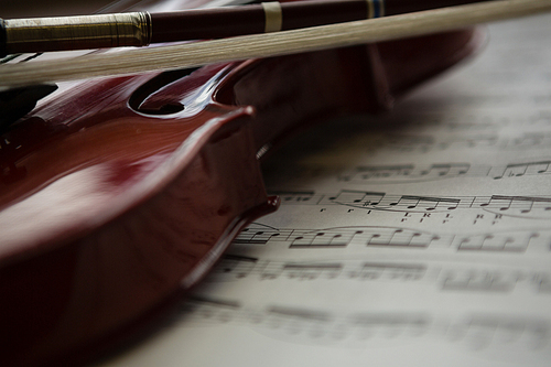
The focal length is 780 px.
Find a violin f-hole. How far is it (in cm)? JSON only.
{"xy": [153, 87], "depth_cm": 28.1}
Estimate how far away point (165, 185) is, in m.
0.221
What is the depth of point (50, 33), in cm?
25.0
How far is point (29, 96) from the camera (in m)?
0.267
